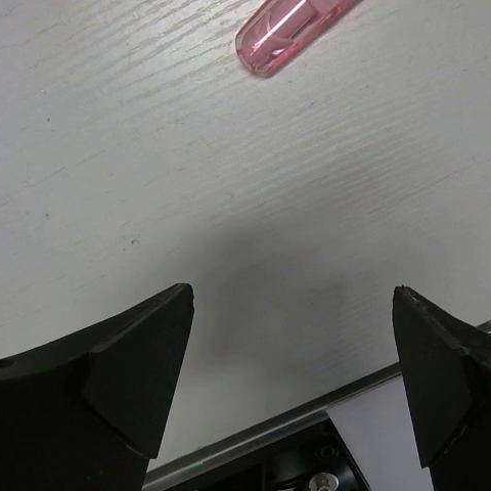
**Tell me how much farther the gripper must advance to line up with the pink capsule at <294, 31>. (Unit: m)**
0.100 m.

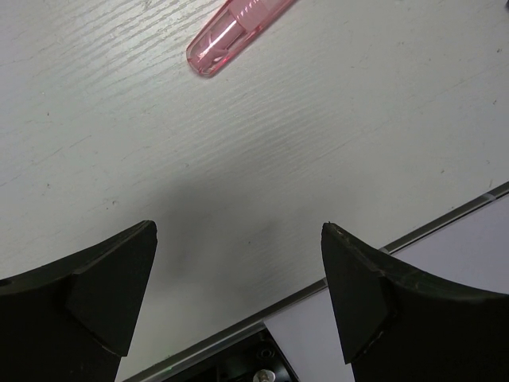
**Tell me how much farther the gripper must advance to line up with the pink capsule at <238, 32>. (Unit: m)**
0.106 m.

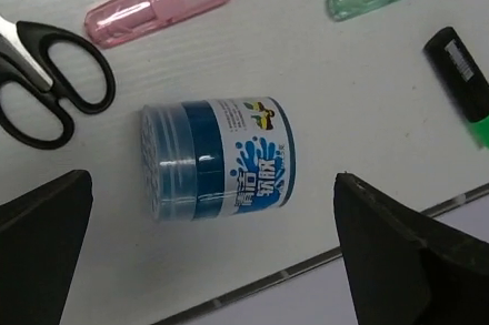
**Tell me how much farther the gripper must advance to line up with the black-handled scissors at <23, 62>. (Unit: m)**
0.088 m.

